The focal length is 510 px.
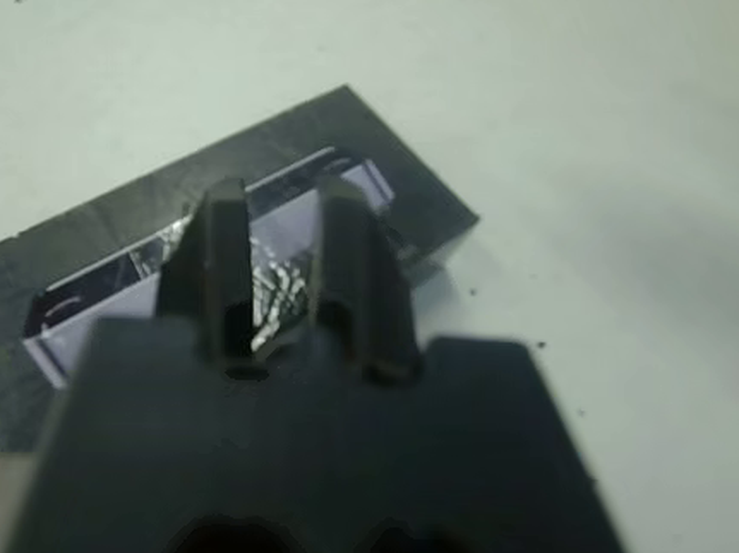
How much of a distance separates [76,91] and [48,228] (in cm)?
6.7

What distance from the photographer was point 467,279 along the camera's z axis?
0.152 meters

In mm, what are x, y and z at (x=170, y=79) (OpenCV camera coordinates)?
(-69, -69, 164)

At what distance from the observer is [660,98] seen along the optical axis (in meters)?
0.212

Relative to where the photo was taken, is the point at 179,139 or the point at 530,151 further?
the point at 530,151

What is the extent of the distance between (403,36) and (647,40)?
107 millimetres

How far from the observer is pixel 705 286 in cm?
16.9

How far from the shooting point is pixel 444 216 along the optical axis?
0.448ft

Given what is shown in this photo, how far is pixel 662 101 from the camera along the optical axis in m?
0.210

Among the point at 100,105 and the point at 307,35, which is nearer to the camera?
the point at 100,105

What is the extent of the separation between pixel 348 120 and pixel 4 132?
108 mm

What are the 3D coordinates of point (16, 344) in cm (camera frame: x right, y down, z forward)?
(-7.4, 1.5, 9.7)

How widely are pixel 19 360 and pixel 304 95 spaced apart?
0.125 m

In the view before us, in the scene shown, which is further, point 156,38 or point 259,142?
point 156,38

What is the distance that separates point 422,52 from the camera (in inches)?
7.81

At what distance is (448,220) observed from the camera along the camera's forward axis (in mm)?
136

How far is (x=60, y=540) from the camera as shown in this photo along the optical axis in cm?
3.8
